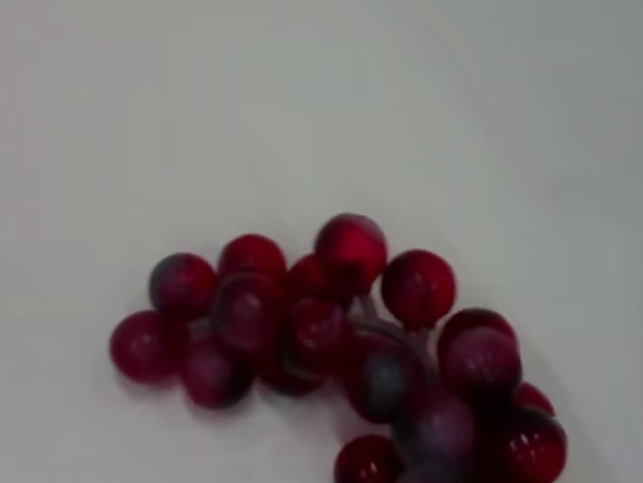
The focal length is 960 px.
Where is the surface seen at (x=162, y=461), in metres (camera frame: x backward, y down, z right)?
(-0.246, 0.057, -0.041)

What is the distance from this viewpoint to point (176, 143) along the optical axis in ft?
0.961

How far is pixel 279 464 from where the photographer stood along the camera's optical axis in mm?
245

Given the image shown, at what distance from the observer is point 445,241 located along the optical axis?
27.4 centimetres

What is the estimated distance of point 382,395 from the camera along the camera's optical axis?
0.735ft

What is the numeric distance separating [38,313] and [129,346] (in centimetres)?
3.6

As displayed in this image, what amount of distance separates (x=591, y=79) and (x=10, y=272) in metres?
0.186

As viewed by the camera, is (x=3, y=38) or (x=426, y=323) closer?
(x=426, y=323)

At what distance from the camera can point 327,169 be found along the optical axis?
11.32 inches

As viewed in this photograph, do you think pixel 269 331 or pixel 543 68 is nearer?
pixel 269 331

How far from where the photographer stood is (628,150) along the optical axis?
0.289 m

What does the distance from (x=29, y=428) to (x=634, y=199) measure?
18.0cm

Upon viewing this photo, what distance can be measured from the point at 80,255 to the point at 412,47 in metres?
0.125

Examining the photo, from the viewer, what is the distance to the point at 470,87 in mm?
302

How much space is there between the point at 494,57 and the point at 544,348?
10.0cm

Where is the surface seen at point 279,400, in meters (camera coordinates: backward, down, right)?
(-0.254, 0.042, -0.011)

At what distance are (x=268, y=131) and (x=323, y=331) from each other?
87 millimetres

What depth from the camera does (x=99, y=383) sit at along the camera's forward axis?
0.256 meters

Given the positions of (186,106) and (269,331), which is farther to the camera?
(186,106)

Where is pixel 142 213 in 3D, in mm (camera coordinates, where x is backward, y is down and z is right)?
(-281, -8, -53)

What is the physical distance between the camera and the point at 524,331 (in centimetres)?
26.2
